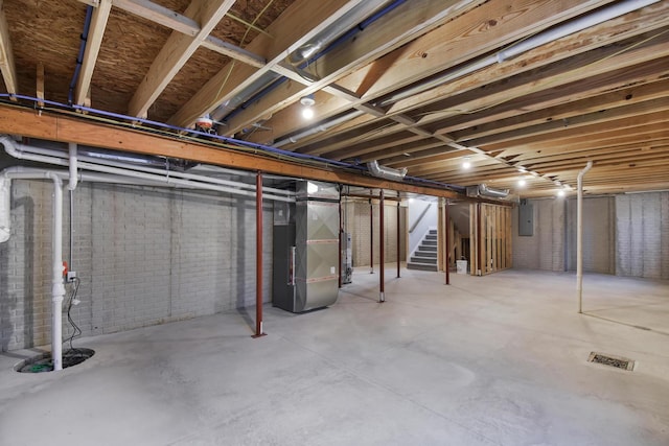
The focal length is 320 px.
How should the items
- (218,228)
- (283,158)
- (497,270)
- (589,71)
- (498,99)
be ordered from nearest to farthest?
1. (589,71)
2. (498,99)
3. (283,158)
4. (218,228)
5. (497,270)

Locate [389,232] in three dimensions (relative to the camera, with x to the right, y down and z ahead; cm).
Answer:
(195, 33, 1130)

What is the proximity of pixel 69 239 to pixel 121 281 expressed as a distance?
72 centimetres

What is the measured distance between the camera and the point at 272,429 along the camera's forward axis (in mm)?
2051

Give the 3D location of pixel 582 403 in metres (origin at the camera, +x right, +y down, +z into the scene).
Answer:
(1.83, 1.33, 2.35)

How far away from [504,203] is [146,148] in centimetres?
935

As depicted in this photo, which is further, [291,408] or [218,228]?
[218,228]

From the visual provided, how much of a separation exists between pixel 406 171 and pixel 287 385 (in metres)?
3.53

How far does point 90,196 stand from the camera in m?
3.67

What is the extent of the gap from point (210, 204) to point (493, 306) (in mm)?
4705

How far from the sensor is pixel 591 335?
3.79 meters

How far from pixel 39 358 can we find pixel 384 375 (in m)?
3.35

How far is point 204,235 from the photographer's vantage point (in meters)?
4.63

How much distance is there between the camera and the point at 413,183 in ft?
19.9

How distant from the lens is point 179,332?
3873 mm

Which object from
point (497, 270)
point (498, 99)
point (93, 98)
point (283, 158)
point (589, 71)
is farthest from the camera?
point (497, 270)

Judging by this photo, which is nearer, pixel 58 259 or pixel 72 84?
pixel 72 84

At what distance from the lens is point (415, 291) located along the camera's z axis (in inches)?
248

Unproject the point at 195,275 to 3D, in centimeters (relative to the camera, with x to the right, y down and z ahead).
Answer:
(-197, 74, 453)

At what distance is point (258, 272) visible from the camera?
387cm

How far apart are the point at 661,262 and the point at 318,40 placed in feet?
34.2

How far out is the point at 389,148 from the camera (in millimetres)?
4207

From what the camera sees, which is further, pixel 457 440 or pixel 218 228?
pixel 218 228
